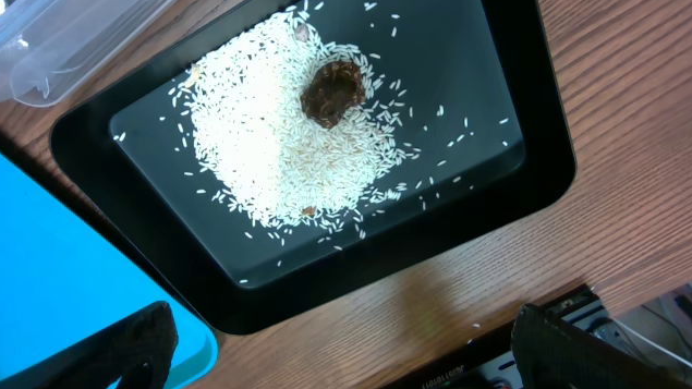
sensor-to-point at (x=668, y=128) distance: 0.252 m
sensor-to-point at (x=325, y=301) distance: 0.259 m
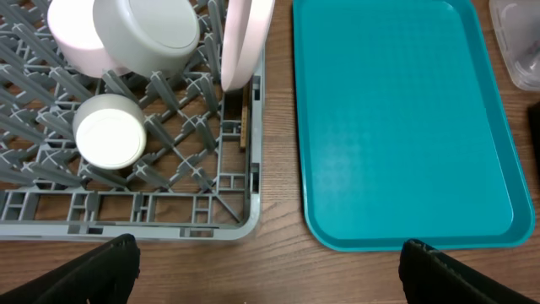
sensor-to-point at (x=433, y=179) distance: 0.373 m
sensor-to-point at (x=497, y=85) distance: 0.428 m
